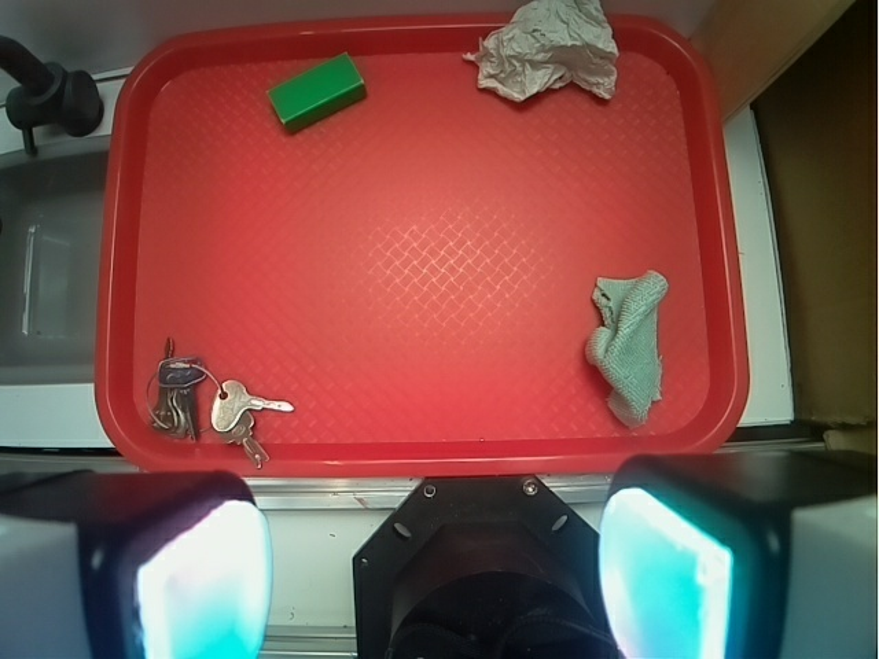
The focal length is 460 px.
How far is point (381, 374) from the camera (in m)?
0.309
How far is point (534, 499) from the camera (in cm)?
27.2
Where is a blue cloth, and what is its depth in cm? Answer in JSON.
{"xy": [629, 343], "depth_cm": 28.8}
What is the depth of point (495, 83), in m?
0.325
